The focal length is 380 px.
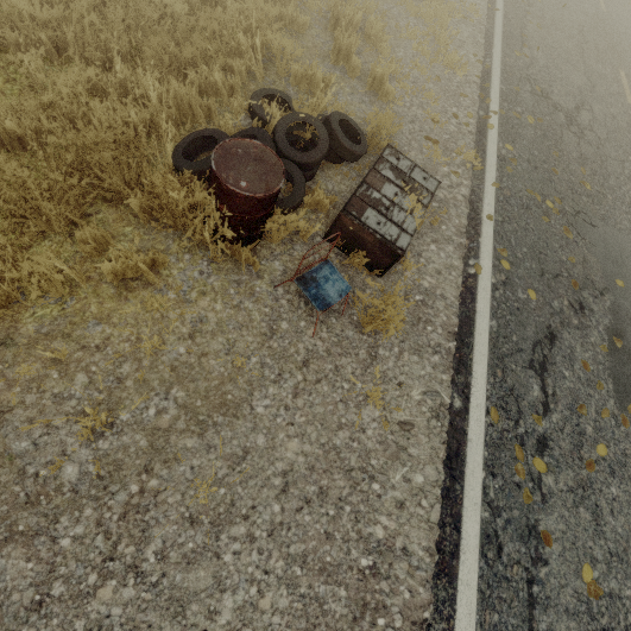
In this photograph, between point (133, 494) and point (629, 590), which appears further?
point (629, 590)

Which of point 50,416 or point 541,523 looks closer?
point 50,416

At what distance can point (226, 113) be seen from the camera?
400cm

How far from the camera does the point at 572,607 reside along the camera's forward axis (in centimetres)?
321

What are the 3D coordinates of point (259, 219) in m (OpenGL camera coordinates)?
(-0.47, 0.84, -3.25)

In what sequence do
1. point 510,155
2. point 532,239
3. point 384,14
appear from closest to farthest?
point 532,239 < point 510,155 < point 384,14

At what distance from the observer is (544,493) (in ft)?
11.6

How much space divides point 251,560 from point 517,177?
577 cm

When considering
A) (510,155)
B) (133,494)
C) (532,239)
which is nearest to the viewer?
(133,494)

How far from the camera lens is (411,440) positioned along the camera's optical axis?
351 cm

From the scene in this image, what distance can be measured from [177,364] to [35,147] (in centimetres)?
226

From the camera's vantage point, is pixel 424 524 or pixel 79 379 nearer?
pixel 79 379

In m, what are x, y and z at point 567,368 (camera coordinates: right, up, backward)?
(2.88, -0.60, -4.22)

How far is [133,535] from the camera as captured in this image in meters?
2.66

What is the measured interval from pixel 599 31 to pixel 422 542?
13161mm

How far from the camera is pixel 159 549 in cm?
267

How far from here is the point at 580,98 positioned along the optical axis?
23.6ft

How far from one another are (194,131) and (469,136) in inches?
164

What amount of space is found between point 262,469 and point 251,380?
2.26 feet

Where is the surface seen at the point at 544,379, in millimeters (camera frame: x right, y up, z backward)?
(2512, -686, -4063)

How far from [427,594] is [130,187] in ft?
13.9

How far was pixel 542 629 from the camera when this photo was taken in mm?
3085

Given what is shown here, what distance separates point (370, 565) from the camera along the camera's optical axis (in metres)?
3.03
